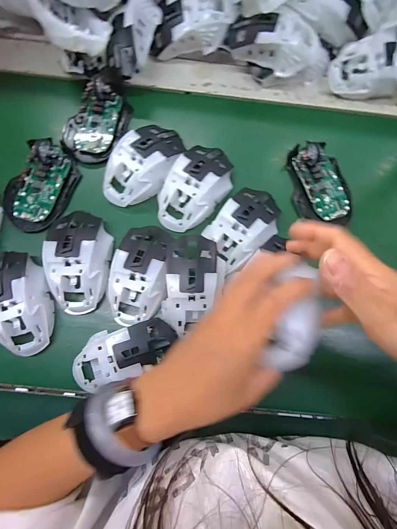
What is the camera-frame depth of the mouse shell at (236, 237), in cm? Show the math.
Edges: (217, 251), (273, 198)
Actual span across the line of sight ~ 8.9 cm
Apparent span = sqrt((273 - 217)**2 + (251 - 198)**2) = 77 px
Focal length ~ 280 px
Depth = focal length * actual span / apparent span = 280 * 8.9 / 77 = 32.4 cm
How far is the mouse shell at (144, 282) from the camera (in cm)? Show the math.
Edges: (143, 226), (130, 325)
Actual span across the line of sight ~ 10.9 cm
Apparent span = sqrt((143 - 130)**2 + (325 - 226)**2) = 100 px
Depth = focal length * actual span / apparent span = 280 * 10.9 / 100 = 30.5 cm
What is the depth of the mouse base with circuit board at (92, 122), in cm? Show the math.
Edges: (121, 76), (78, 161)
Actual span across the line of sight ~ 11.9 cm
Apparent span = sqrt((121 - 78)**2 + (161 - 76)**2) = 95 px
Depth = focal length * actual span / apparent span = 280 * 11.9 / 95 = 35.1 cm
